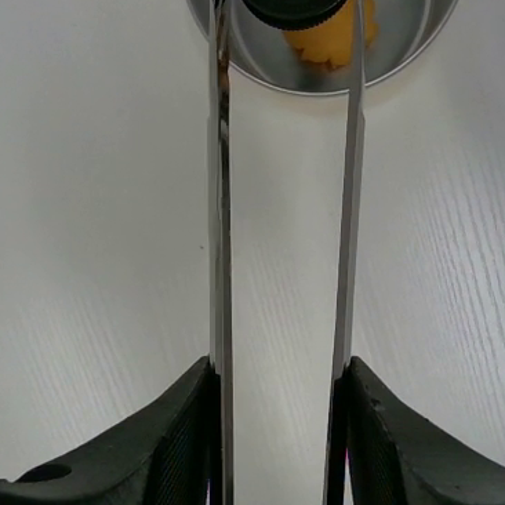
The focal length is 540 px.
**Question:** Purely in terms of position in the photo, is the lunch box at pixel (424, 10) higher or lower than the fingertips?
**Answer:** Higher.

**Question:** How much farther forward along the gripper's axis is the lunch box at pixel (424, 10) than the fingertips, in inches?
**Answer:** Roughly 7.6 in.

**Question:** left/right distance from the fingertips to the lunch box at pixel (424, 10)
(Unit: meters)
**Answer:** Right 0.069 m.

